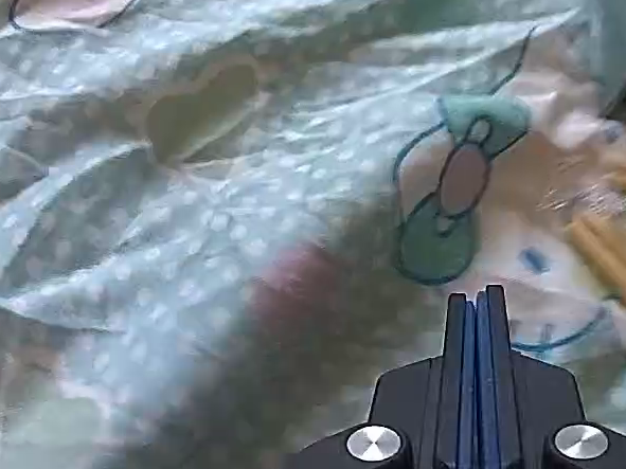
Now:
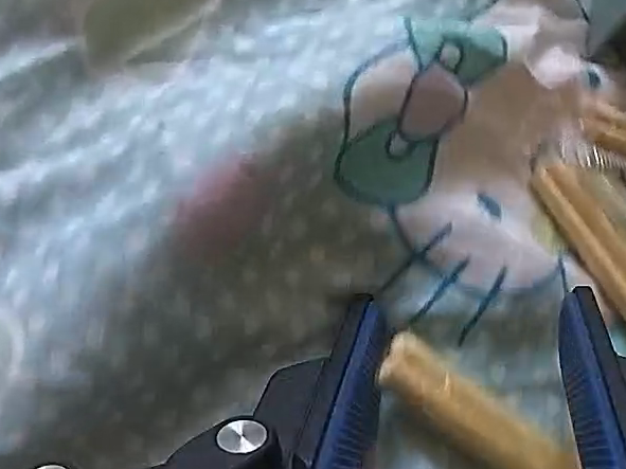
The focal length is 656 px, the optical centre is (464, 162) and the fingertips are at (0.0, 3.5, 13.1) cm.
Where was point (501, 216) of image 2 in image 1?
[545, 270]
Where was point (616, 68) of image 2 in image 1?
out of view
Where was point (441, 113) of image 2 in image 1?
[473, 187]
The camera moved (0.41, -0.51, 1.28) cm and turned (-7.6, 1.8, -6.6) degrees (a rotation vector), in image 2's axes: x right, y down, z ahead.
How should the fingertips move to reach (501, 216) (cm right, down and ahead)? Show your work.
In image 1: (545, 270)
Lens distortion: small
Without the rotation = (545, 270) rotated by (7.6, -1.8, 6.6) degrees = (515, 189)
Parallax in y = 189 - 216 = -27 px
Pixels from centre = 189 - 162 = 27 px
Depth = (focal length · move down - pixels from centre · move ahead) / parallax = (656 · (-0.51) - 27 · 1.28) / (-27) = (-334.56 - 34.56) / (-27) = -369.12 / (-27) = 13.7 cm
Right of the camera = (x - centre x) · depth / focal length = (501 - 464) · 13.7 / 656 = 0.8 cm
Down from the camera = (y - centre y) · depth / focal length = (216 - 162) · 13.7 / 656 = 1.1 cm
Offset = (right, down, depth) - fingertips = (0.8, 1.1, 13.7) - (0.0, 3.5, 13.1) = (0.8, -2.4, 0.6) cm
Would closing now pinch that exact spot? no
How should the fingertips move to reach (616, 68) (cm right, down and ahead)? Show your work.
In image 1: out of view, so can't triangulate
Depth ≈ 16.5 cm
Right of the camera ≈ 4.0 cm
Down from the camera ≈ -2.4 cm
Offset = (right, down, depth) - fingertips = (4.0, -2.4, 16.5) - (0.0, 3.5, 13.1) = (4.0, -5.9, 3.4) cm
Would closing now pinch that exact spot? no
